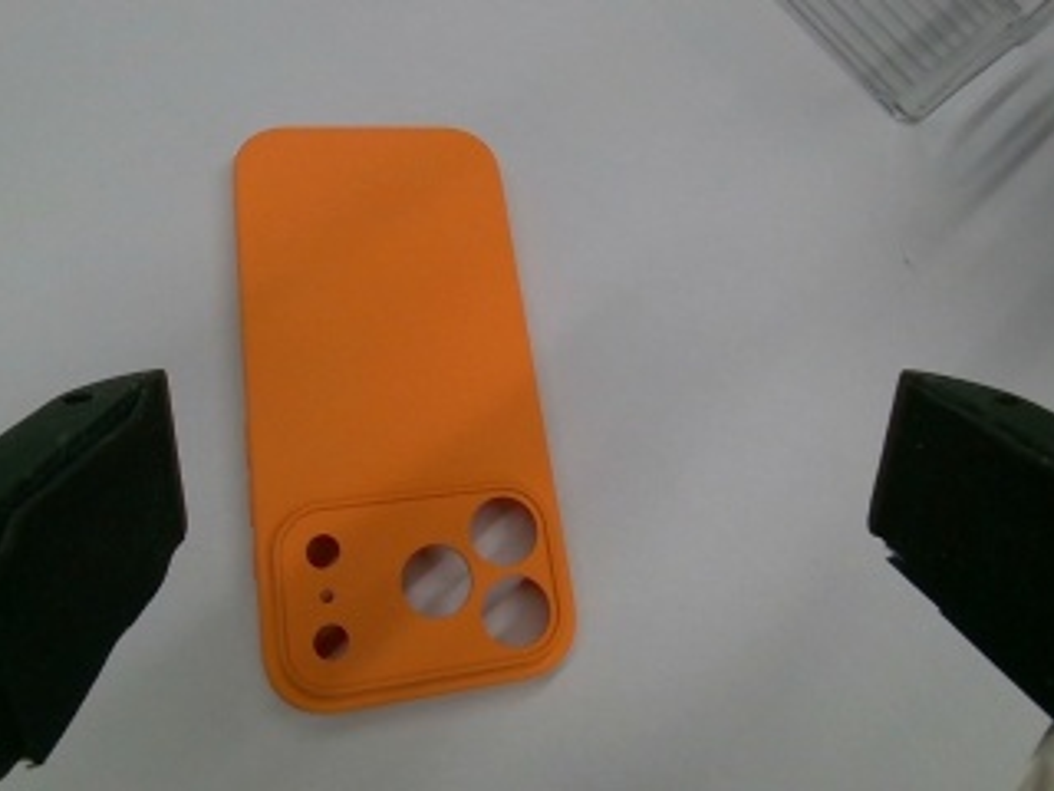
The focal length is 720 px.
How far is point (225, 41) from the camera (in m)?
0.216
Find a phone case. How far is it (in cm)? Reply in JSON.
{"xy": [393, 397], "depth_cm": 18.3}
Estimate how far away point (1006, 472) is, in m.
0.065
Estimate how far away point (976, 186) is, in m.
0.264
